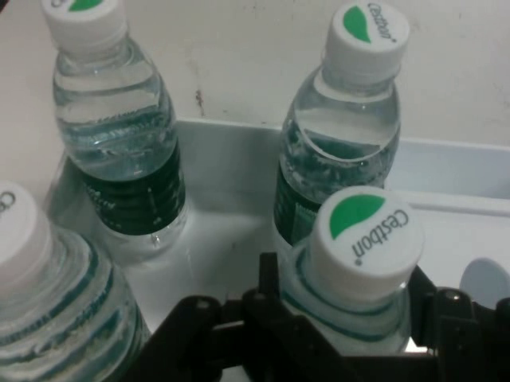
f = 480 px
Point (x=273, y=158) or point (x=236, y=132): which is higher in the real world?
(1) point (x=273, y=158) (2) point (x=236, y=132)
2

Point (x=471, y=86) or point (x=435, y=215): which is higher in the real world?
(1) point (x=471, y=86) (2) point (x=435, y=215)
2

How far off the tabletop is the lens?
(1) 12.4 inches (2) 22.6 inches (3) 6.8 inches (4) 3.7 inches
1

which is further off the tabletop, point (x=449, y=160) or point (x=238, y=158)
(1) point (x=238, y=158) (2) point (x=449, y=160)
2

